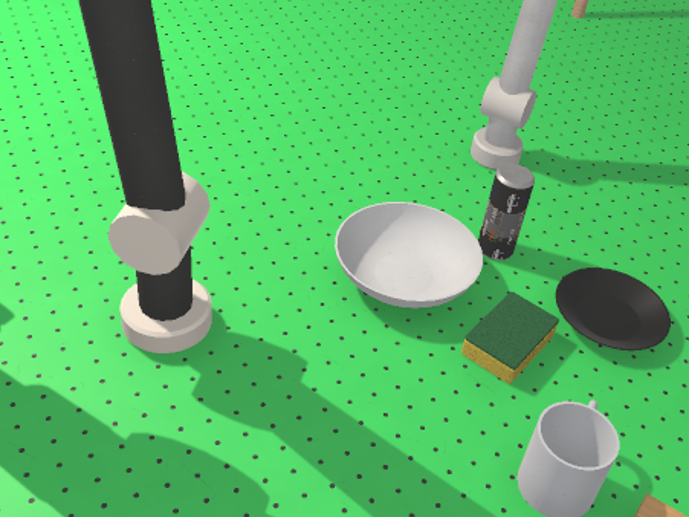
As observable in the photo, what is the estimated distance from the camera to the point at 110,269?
107.5 cm

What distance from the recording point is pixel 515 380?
996 mm

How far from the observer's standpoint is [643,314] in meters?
1.092

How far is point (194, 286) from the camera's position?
3.335 ft

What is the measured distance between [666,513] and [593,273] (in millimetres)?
377

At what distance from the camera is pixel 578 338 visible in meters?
1.058

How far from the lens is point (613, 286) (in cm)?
112.4

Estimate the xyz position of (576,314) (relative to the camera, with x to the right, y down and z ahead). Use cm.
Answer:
(30.8, 7.4, 108.5)

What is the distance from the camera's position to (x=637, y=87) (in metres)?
1.582

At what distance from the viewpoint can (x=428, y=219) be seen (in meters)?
1.157

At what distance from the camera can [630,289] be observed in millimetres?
1118

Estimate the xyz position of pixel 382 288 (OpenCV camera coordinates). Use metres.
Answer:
(0.050, 0.039, 1.089)

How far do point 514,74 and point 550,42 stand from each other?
51.4 cm

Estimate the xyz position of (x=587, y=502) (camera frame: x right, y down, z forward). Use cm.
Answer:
(25.0, 25.1, 84.5)
